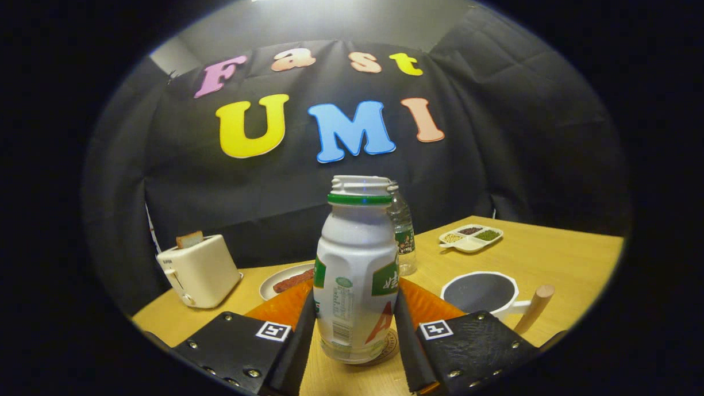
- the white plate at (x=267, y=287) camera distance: 13.5 in
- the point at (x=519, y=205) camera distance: 27.4 in
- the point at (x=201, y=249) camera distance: 11.8 in
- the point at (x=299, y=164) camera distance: 26.3 in
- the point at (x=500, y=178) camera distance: 31.0 in
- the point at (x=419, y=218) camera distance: 30.9 in
